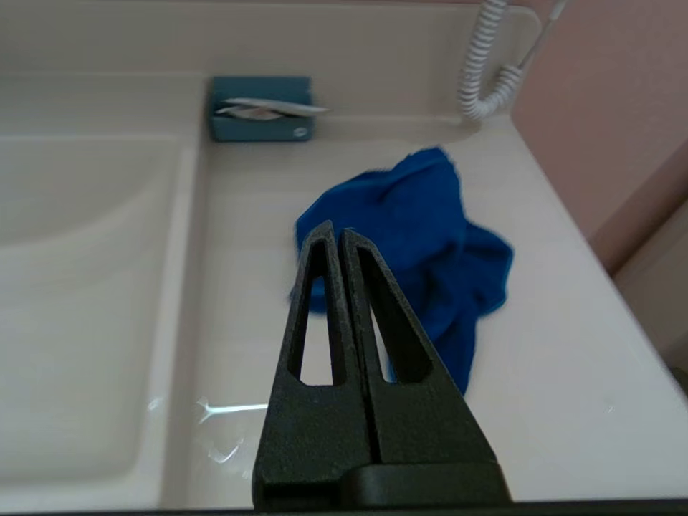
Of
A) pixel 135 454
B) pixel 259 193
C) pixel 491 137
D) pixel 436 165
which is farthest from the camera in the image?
pixel 491 137

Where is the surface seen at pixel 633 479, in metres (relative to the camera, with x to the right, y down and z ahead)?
(0.198, 0.152, 0.330)

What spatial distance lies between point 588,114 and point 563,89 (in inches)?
3.10

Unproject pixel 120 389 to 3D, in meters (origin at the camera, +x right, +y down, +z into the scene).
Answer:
(-0.172, 0.101, 0.341)

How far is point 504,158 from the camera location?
0.549 metres

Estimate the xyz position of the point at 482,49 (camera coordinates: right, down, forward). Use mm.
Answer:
(138, -210, 474)

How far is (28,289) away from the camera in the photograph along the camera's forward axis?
43.6cm

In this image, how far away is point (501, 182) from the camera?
52.3 centimetres

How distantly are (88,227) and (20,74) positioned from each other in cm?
18.1

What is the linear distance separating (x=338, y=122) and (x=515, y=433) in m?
0.382

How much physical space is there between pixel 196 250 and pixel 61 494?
20.3cm

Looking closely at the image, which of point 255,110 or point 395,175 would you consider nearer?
point 395,175

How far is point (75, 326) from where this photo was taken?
1.317 ft

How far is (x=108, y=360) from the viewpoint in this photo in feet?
1.204

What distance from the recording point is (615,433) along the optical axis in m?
0.349

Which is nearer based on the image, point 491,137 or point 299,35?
point 299,35

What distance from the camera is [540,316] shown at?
1.353 feet

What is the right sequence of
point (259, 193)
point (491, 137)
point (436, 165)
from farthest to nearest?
1. point (491, 137)
2. point (259, 193)
3. point (436, 165)

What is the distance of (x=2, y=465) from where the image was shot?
0.316m

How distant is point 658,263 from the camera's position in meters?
0.937

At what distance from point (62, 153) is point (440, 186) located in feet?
1.160

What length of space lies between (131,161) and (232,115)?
0.394ft
